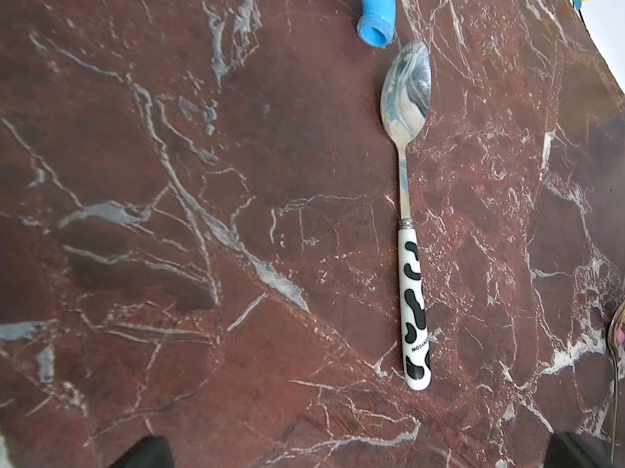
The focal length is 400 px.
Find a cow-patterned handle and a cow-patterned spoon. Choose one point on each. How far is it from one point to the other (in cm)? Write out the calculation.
Cow-patterned handle: at (412, 302), depth: about 21.6 cm
Cow-patterned spoon: at (404, 104), depth: about 22.1 cm
Gap in the image plane: about 10.3 cm
Depth gap = 22.1 - 21.6 = 0.5 cm
Straight-line distance = sqrt(gap in the image plane^2 + depth gap^2) = sqrt(10.3^2 + 0.5^2) = 10.3 cm
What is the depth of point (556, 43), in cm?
36.3
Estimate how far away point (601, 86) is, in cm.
41.5
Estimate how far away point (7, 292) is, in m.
0.128
